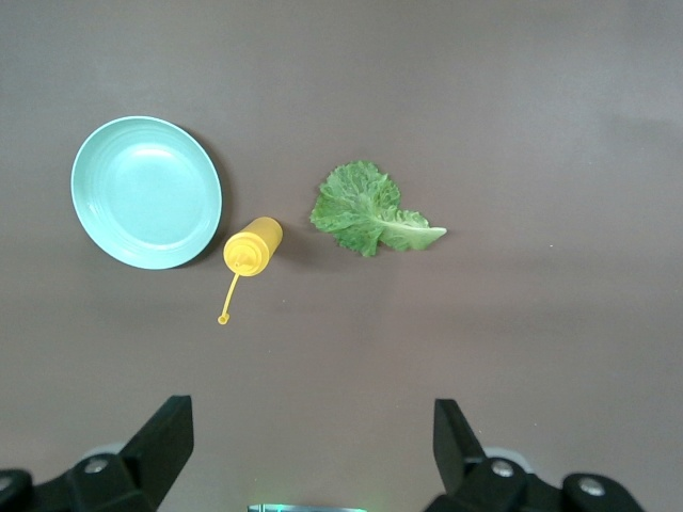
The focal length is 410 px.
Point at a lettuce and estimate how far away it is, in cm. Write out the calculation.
Location: (368, 210)
Endpoints: (326, 177), (404, 250)
Apparent size = √((404 − 326)² + (250 − 177)²) = 107 px
Physical size ≈ 14.2 cm
Depth = focal length × physical size / apparent size = 410 × 14.2 / 107 = 54.4 cm
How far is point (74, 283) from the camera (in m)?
0.594
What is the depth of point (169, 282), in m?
0.591
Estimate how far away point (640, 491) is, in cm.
65.9
